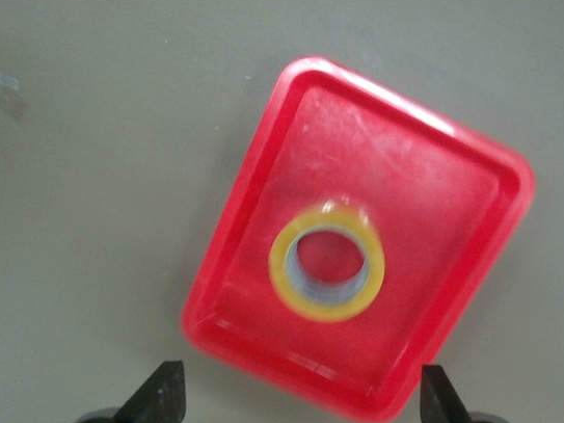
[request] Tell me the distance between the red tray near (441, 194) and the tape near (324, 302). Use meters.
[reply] 0.161 meters
